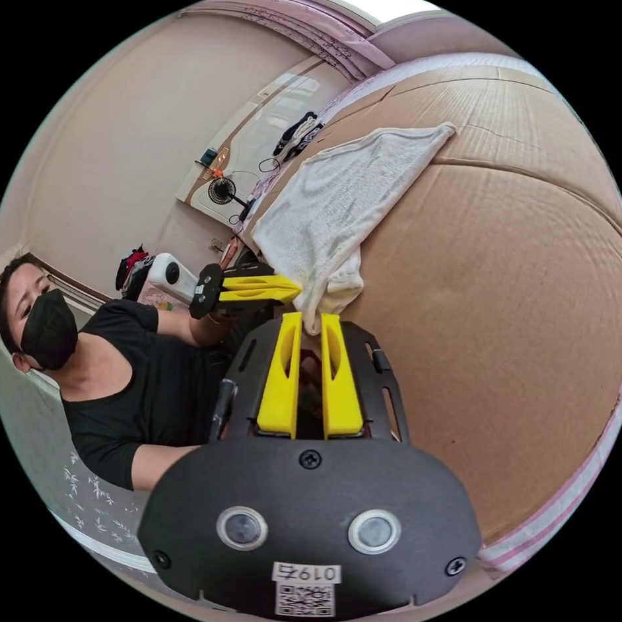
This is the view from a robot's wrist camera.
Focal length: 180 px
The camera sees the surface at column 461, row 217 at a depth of 12.3 centimetres.
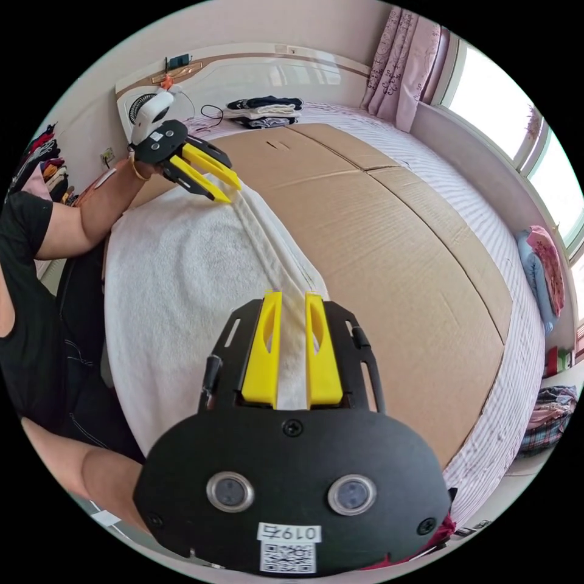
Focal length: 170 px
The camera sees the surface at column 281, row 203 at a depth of 32.3 centimetres.
